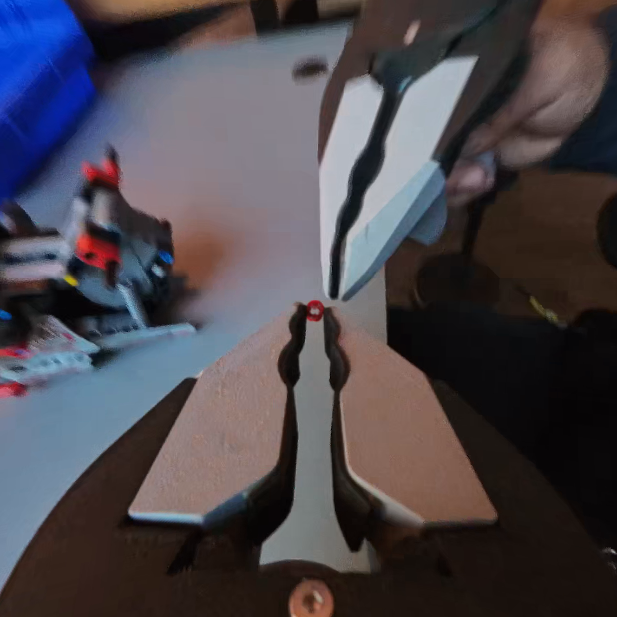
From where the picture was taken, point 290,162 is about 29 cm away.
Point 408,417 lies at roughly 8 cm from the camera.
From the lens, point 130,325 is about 20 cm away.
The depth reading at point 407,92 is 17 cm.
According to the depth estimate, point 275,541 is 15 cm from the camera.
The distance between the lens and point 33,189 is 34 cm.
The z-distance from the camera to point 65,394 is 21 cm.
